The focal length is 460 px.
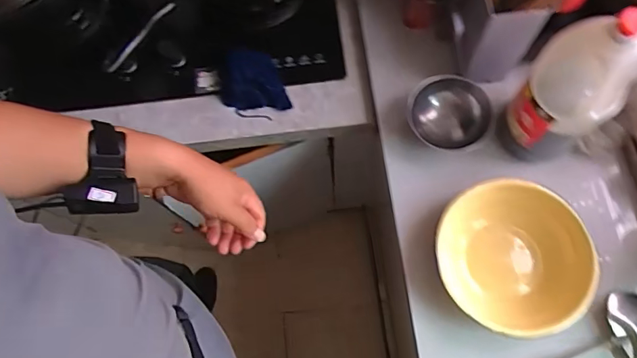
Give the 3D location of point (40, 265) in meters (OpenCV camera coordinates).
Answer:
(-0.179, 0.056, 0.299)

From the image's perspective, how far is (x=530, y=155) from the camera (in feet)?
2.463

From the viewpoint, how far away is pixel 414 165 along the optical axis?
0.772m

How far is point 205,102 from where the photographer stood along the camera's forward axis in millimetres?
873

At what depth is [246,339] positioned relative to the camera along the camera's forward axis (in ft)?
4.892

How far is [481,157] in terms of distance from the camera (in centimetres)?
73.9

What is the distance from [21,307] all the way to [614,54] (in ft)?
2.028

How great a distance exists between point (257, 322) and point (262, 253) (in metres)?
0.224

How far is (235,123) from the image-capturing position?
0.872 m

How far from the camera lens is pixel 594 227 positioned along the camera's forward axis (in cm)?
105.6

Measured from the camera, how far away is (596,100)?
604mm

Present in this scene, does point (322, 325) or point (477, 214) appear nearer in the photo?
point (477, 214)

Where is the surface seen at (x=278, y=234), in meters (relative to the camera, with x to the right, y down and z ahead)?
(-0.126, 0.175, 1.474)

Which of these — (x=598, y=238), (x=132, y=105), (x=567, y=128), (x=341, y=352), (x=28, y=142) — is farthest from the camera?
(x=341, y=352)

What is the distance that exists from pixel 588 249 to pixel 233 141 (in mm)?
608

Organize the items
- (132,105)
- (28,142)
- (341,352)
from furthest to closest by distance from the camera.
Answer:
(341,352) > (132,105) > (28,142)

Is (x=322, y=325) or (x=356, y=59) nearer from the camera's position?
(x=356, y=59)

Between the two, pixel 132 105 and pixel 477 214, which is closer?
pixel 477 214

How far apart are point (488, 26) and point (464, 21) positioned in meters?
0.125

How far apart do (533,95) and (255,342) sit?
1165mm

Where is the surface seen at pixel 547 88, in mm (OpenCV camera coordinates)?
(316, -125, 640)

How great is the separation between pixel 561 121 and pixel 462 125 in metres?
0.158

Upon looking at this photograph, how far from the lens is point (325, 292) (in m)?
1.485
